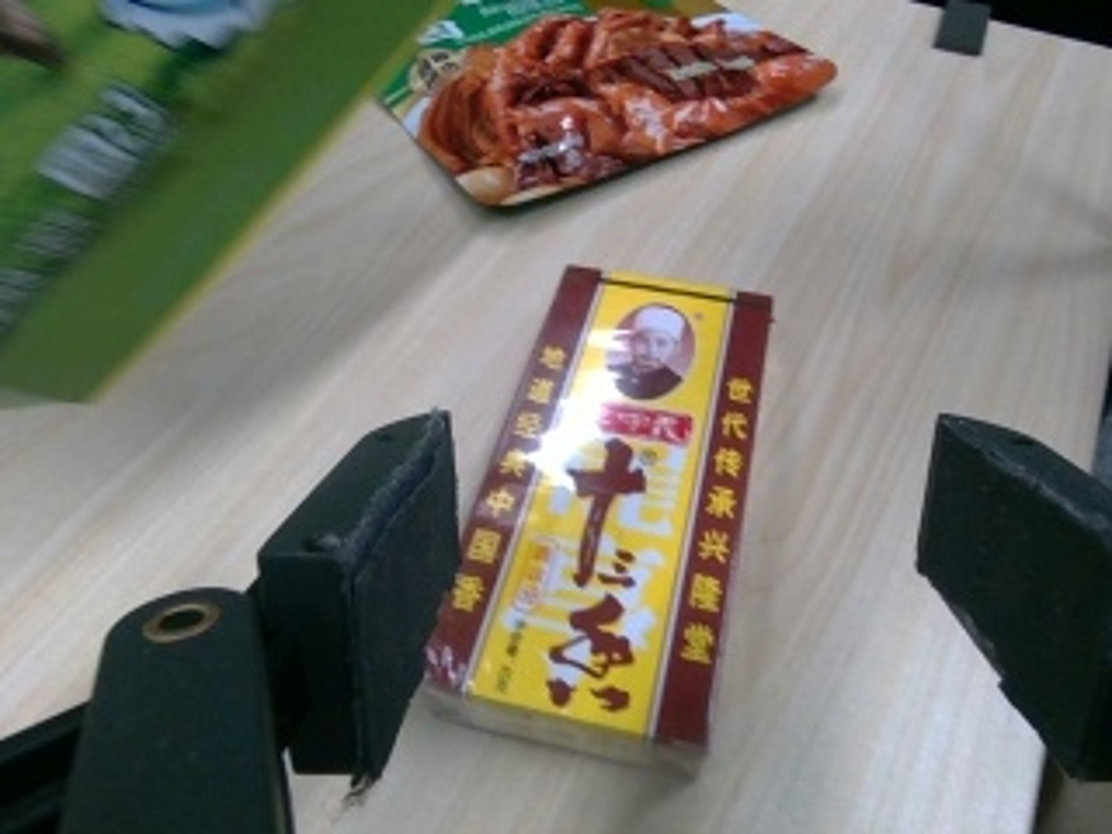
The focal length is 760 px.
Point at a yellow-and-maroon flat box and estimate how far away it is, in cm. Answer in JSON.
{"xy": [613, 522], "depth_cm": 16.4}
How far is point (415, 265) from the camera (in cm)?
24.6
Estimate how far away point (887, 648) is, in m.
0.173
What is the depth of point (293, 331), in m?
0.228
